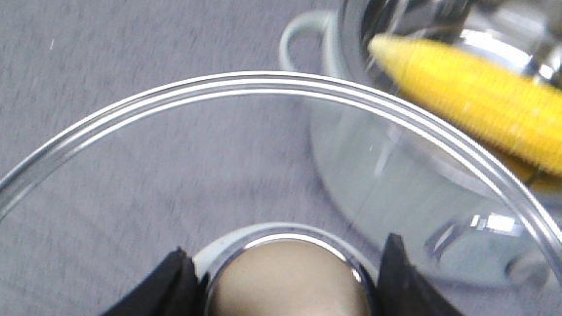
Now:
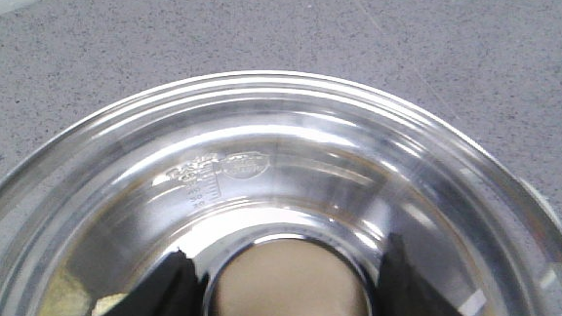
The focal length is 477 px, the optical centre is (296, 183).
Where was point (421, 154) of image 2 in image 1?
out of view
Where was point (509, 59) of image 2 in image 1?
out of view
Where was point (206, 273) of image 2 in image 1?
moved
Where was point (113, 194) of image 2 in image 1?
out of view
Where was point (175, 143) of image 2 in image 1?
out of view
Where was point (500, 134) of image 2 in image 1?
out of view
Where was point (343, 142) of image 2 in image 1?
out of view
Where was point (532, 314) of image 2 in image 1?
out of view
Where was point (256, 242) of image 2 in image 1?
moved
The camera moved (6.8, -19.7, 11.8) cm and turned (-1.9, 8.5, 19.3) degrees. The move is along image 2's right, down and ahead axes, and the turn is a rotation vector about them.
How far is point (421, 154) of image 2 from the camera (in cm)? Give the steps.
Match in image 1: out of view, so can't triangulate
Estimated depth ≈ 17.3 cm
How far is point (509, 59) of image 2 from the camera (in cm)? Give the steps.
Match in image 1: out of view, so can't triangulate
Estimated depth ≈ 45.6 cm
